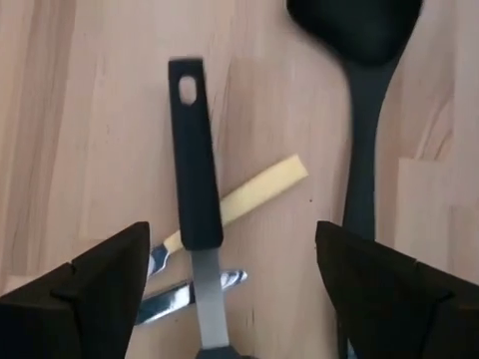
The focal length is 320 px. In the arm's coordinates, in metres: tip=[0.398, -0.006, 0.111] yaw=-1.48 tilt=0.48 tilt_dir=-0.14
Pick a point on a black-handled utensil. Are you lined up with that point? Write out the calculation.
Black-handled utensil: at (197, 187)
Going straight down, the gripper lands at: (205, 230)
Gap right in the picture ≈ -0.006 m
Gap up in the picture ≈ 0.026 m
Picture right, in the arm's axes = (cos(yaw), sin(yaw)) = (cos(-1.48), sin(-1.48)) = (0.091, -0.996)
Picture up, in the arm's axes = (-sin(yaw), cos(yaw)) = (0.996, 0.091)
Move = gap right × picture right + gap up × picture up = -0.006 × (0.091, -0.996) + 0.026 × (0.996, 0.091) = (0.025, 0.008) m
New position = tip + move = (0.398, -0.006) + (0.025, 0.008) = (0.423, 0.002) m
Length of the move = √(0.025² + 0.008²) = 0.026 m
Lined up (within 0.02 m)? 0.026 ≥ 0.02, so no
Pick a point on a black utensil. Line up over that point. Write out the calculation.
Black utensil: at (363, 28)
Going straight down, the gripper lands at: (205, 230)
Gap right in the picture ≈ 0.111 m
Gap up in the picture ≈ 0.137 m
Picture right, in the arm's axes = (cos(yaw), sin(yaw)) = (cos(-1.48), sin(-1.48)) = (0.091, -0.996)
Picture up, in the arm's axes = (-sin(yaw), cos(yaw)) = (0.996, 0.091)
Move = gap right × picture right + gap up × picture up = 0.111 × (0.091, -0.996) + 0.137 × (0.996, 0.091) = (0.147, -0.098) m
New position = tip + move = (0.398, -0.006) + (0.147, -0.098) = (0.545, -0.104) m
Length of the move = √(0.147² + (-0.098)²) = 0.177 m
Lined up already (within 0.02 m)? 0.177 ≥ 0.02, so no
